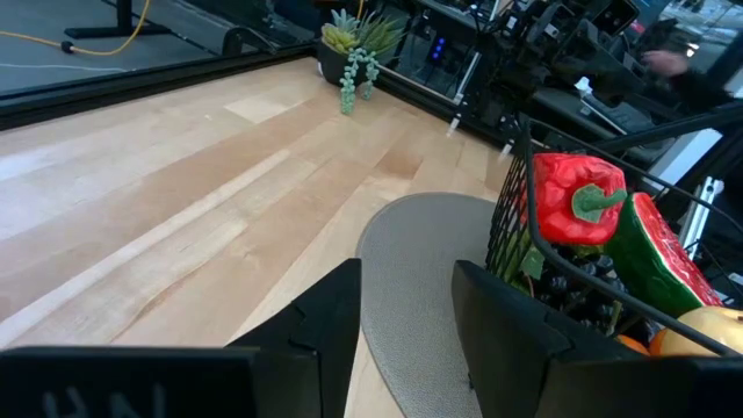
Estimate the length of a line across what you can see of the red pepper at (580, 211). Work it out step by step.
True span: about 6.7 cm
Endpoints: (580, 156), (580, 244)
Span in pixels = 244 - 156 = 88 px
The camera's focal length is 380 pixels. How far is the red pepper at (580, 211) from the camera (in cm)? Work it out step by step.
Distance = focal length * true span / span in pixels = 380 * 6.7 / 88 = 28.9 cm
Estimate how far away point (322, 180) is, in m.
0.406
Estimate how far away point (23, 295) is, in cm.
20.2
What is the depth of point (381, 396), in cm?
23.3
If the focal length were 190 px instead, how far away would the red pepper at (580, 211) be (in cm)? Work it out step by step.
Distance = focal length * true span / span in pixels = 190 * 6.7 / 88 = 14.5 cm
